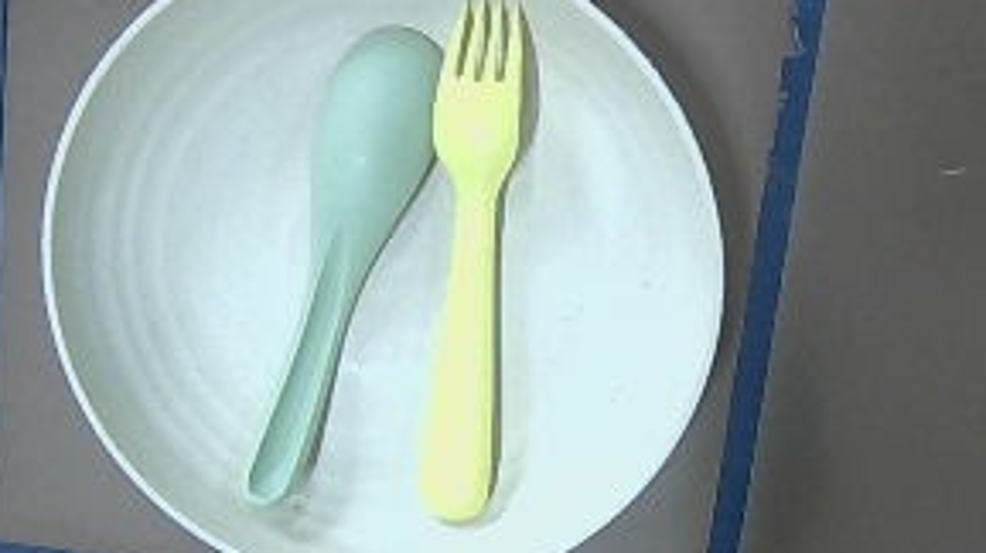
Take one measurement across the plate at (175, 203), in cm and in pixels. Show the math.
True span ≈ 20.0 cm
Edges: (46, 261), (721, 261)
Span in pixels = 721 − 46 = 675 px
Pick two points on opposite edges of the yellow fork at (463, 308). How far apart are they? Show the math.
True span ≈ 15.8 cm
Edges: (447, 520), (487, 0)
Span in pixels = √((487 − 447)² + (520 − 0)²) = 522 px
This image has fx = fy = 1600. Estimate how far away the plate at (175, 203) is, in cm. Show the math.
Depth = focal length × true span / span in pixels = 1600 × 20.0 / 675 = 47.4 cm
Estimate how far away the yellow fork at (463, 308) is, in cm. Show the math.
Depth = focal length × true span / span in pixels = 1600 × 15.8 / 522 = 48.4 cm
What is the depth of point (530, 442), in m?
0.499
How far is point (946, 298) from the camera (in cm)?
49.0
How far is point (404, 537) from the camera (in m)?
0.499
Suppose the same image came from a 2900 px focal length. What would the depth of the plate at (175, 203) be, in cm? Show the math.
Depth = focal length × true span / span in pixels = 2900 × 20.0 / 675 = 85.9 cm
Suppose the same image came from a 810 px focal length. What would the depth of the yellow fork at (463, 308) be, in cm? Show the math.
Depth = focal length × true span / span in pixels = 810 × 15.8 / 522 = 24.5 cm
